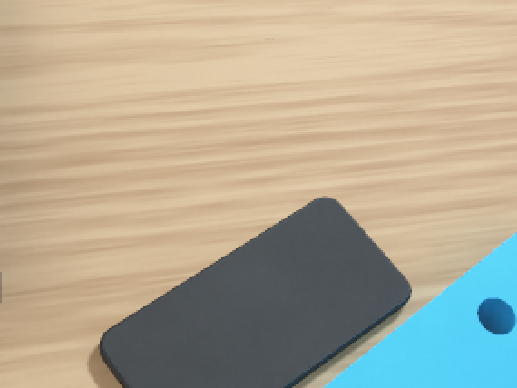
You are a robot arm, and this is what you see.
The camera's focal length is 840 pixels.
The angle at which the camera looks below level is 58°.
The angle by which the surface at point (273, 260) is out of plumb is 90°.
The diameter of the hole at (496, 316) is 1.9 cm.
